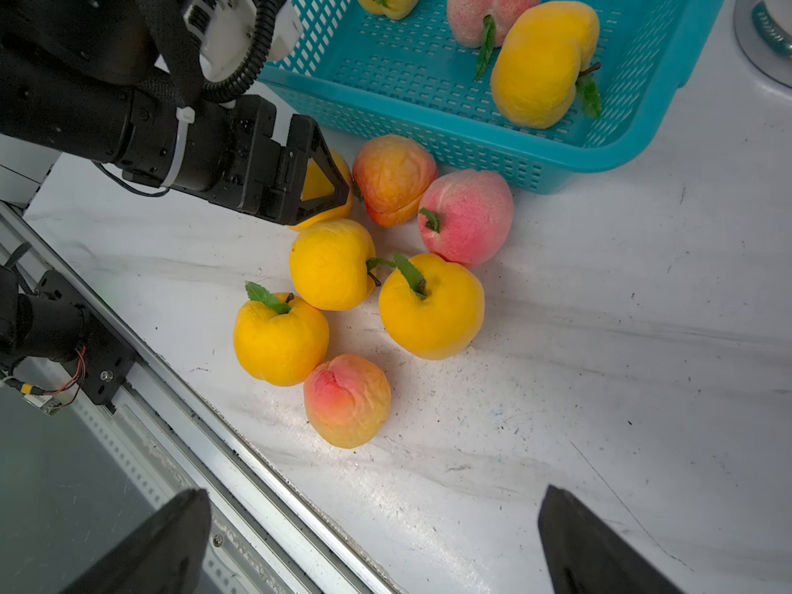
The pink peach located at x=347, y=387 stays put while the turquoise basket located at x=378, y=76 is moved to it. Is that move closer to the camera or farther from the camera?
closer
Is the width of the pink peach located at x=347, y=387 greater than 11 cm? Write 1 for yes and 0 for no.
0
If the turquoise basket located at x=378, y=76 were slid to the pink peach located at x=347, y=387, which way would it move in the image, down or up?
down
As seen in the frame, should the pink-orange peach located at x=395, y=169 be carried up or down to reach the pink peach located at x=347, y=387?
down
